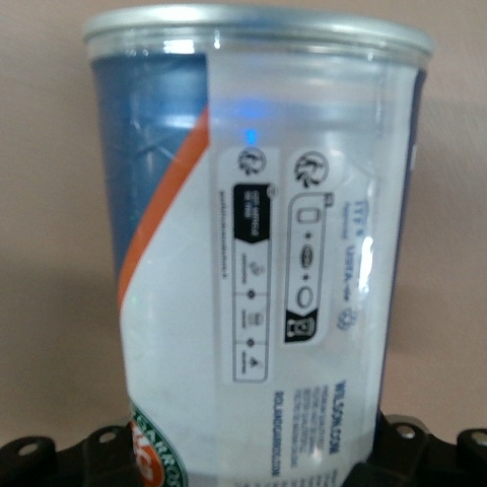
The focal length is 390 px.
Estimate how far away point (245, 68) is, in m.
0.069
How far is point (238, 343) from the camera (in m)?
0.082
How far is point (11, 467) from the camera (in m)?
0.096
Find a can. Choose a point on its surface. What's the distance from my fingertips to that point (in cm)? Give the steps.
Where the fingertips would meet: at (263, 388), depth ≈ 16.4 cm
Can: at (259, 124), depth ≈ 7.1 cm
Ahead = object depth - fingertip depth = 7.1 - 16.4 = -9.3 cm
Right of the fingertips ≈ 0.5 cm
Down from the fingertips ≈ -8.2 cm
Straight-line distance = √(ahead² + right² + down²) = √((-9.3)² + 0.5² + (-8.2)²) = 12.4 cm
